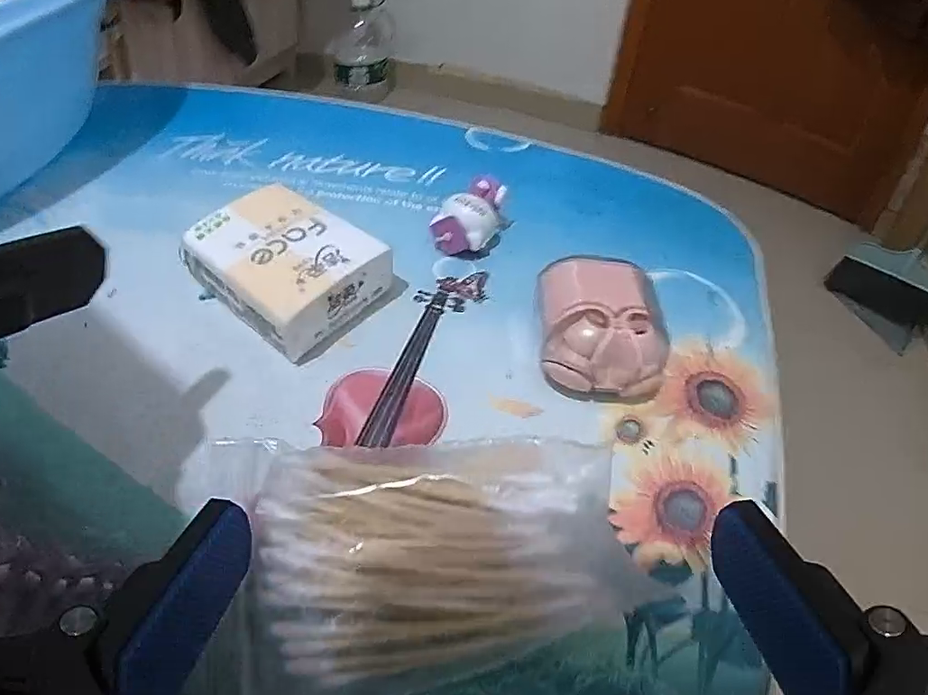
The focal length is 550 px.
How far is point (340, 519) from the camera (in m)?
0.12
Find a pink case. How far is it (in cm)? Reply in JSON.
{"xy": [606, 342], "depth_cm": 15.5}
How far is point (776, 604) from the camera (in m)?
0.07
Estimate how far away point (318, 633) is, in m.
0.10
